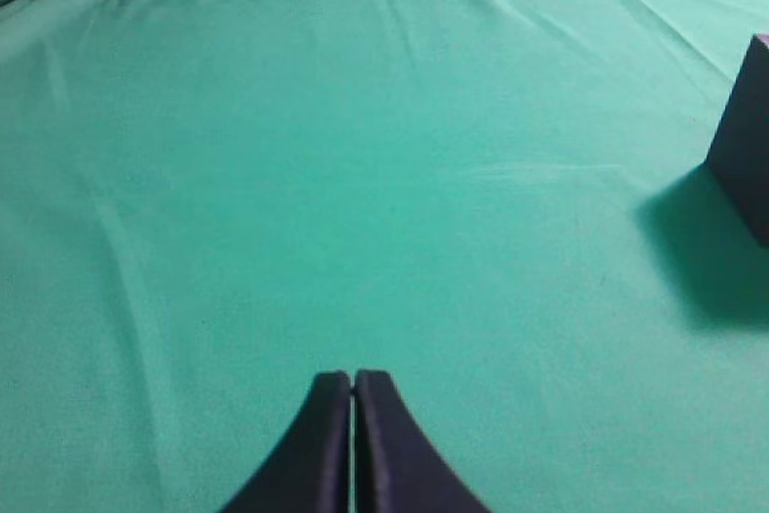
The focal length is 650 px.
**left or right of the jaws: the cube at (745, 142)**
Right

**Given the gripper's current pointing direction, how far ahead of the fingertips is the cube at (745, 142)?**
~24.4 cm

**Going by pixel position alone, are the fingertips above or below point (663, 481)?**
Above

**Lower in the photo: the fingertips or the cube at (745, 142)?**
The fingertips

